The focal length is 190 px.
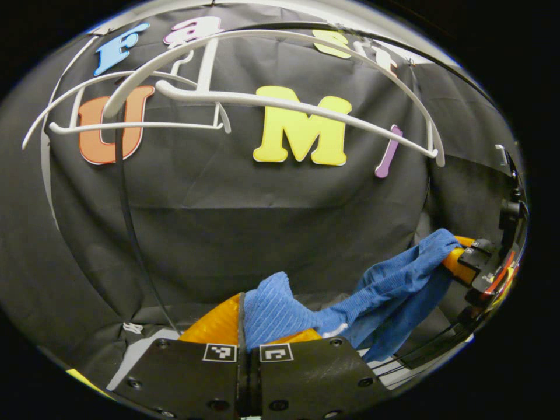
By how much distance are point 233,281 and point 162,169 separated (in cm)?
54.3

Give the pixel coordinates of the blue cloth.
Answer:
(374, 300)

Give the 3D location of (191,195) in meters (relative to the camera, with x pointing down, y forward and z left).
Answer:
(-0.051, 0.518, 0.266)

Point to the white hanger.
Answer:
(287,105)

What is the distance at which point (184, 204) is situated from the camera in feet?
1.707

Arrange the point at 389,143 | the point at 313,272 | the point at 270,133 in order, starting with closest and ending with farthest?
the point at 270,133
the point at 389,143
the point at 313,272

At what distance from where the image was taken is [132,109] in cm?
33.6

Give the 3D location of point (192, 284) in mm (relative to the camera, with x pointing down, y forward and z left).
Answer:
(346, 633, 343)

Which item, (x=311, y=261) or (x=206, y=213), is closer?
(x=206, y=213)

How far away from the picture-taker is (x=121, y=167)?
0.252 meters

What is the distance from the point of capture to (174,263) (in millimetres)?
577

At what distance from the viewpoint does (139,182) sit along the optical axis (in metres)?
0.441

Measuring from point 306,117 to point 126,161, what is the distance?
58.6 centimetres

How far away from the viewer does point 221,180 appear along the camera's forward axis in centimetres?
53.2

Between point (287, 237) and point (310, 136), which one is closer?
point (310, 136)

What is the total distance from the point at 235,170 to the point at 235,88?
29.1 centimetres

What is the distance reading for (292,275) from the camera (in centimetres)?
76.0

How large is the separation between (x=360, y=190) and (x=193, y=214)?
614 millimetres

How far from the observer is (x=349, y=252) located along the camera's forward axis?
2.564 ft
